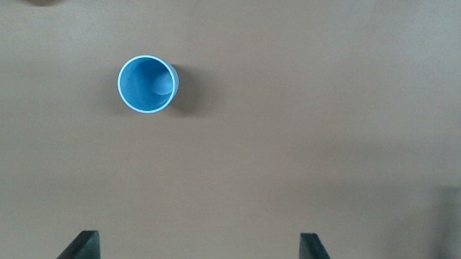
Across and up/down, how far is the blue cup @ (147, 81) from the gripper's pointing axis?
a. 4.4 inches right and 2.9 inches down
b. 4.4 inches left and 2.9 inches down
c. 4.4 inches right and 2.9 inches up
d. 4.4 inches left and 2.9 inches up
d
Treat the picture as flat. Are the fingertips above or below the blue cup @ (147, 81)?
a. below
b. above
a
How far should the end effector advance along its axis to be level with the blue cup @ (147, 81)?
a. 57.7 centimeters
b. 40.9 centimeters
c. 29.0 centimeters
b
